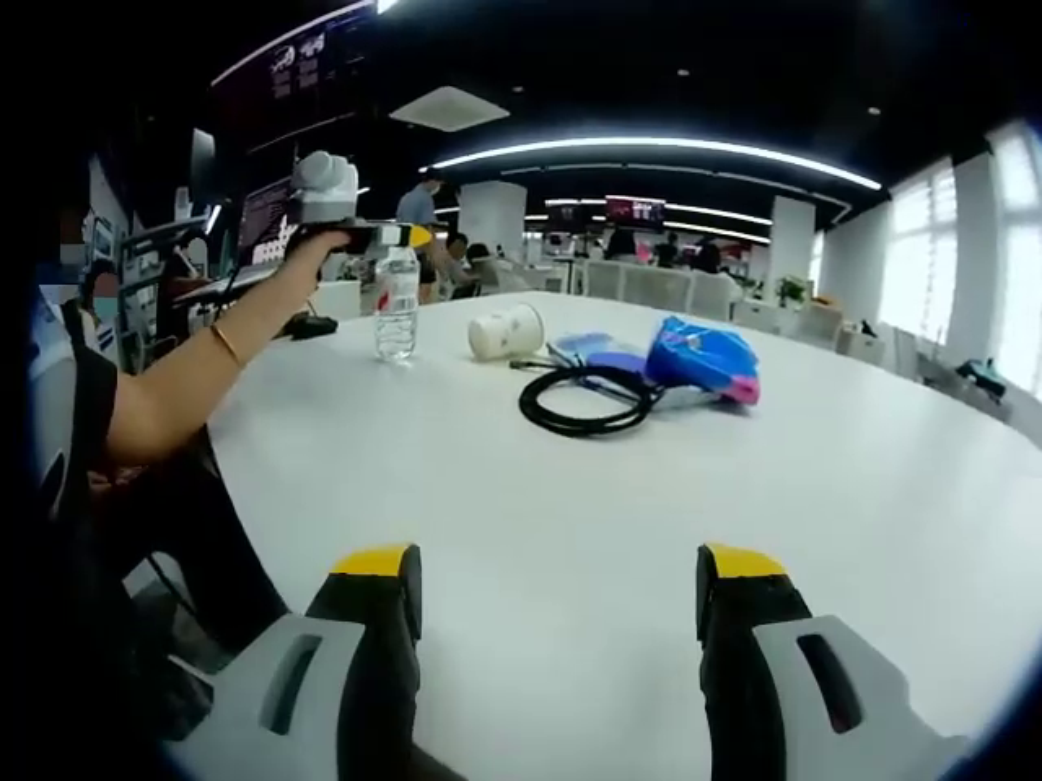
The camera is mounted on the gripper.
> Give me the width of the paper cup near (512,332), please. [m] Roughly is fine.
Approximately 0.06 metres.
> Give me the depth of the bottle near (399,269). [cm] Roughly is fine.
The depth is 37 centimetres.
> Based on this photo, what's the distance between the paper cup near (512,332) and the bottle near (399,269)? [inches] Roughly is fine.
Close to 7 inches.
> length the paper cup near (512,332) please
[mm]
around 97 millimetres
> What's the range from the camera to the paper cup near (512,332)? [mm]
It's 439 millimetres away.
